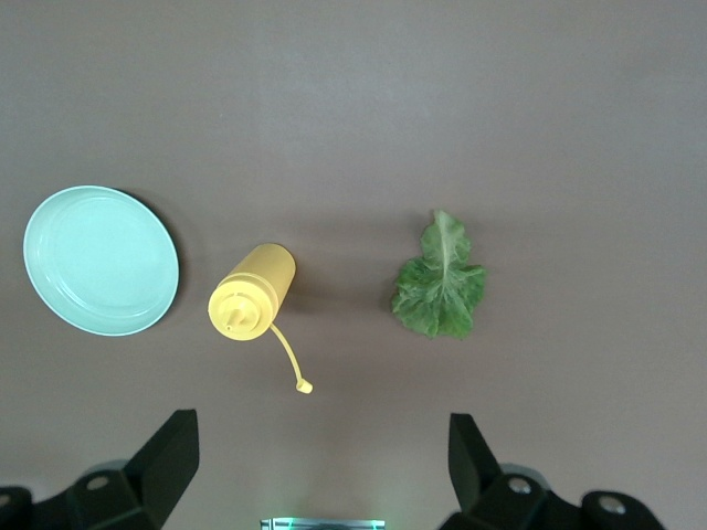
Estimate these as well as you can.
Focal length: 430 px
nearer to lens (the yellow squeeze bottle seen at (x=252, y=292) / the green lettuce leaf seen at (x=441, y=284)):
the yellow squeeze bottle
nearer to lens (the spot at (x=228, y=327) / the spot at (x=539, y=453)):
the spot at (x=228, y=327)
camera-to-mint-green plate seen at (x=99, y=260) distance:
561 mm
the spot at (x=634, y=511) observed depth:
93 mm
the spot at (x=147, y=103) z distance from camera:
512 mm
d(the mint-green plate seen at (x=99, y=260), the spot at (x=228, y=327)):
284 mm
distance between the spot at (x=539, y=453) and the yellow squeeze bottle seen at (x=252, y=292):
503 mm
